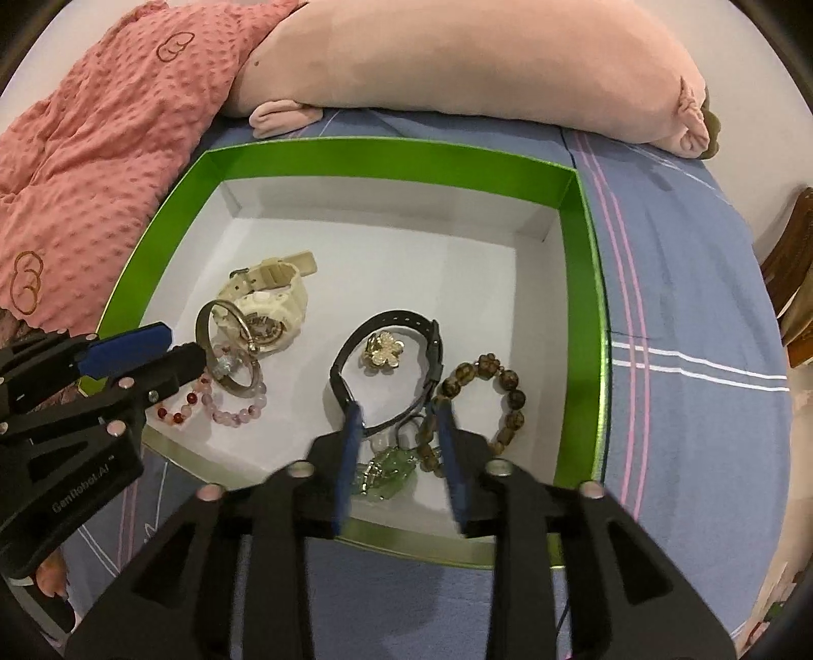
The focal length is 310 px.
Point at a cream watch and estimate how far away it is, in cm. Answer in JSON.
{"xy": [275, 315], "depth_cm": 16.6}
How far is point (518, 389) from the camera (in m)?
0.17
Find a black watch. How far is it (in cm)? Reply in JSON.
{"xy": [399, 317], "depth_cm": 17.5}
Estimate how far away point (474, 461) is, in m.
0.08
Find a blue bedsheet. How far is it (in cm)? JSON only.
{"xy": [670, 342], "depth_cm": 17.8}
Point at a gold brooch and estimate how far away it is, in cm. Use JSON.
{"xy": [382, 349], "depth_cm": 17.5}
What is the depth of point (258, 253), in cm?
22.7
